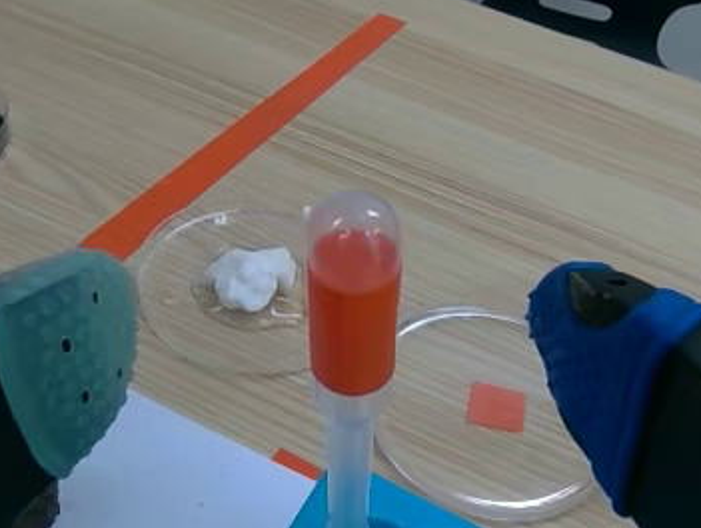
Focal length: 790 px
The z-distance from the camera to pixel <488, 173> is 39 cm.
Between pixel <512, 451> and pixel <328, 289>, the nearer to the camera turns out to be pixel <328, 289>.
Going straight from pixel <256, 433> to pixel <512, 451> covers 9 cm.
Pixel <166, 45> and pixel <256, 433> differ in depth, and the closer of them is pixel <256, 433>.
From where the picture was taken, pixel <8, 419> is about 11 cm away.
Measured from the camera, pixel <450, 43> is 49 cm away.
